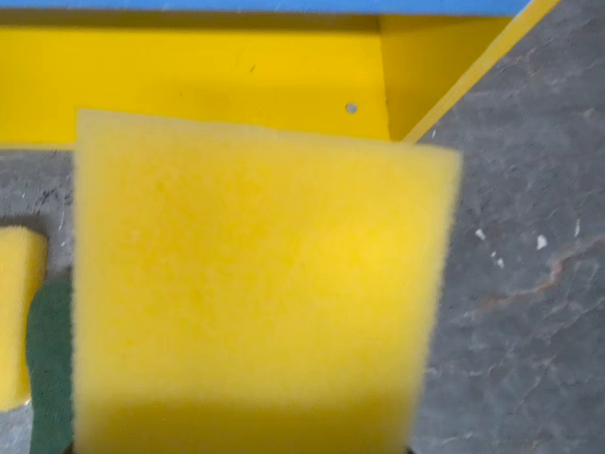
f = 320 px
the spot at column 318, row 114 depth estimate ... 27.7 centimetres
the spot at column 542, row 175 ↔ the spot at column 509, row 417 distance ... 18.1 centimetres
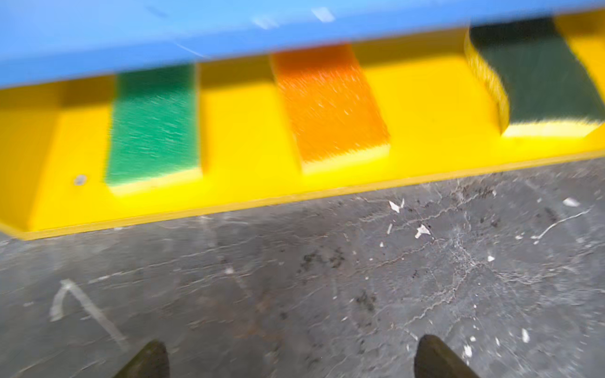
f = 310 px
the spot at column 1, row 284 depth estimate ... 21.6 centimetres
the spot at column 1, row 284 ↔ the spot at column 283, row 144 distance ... 22.3 centimetres
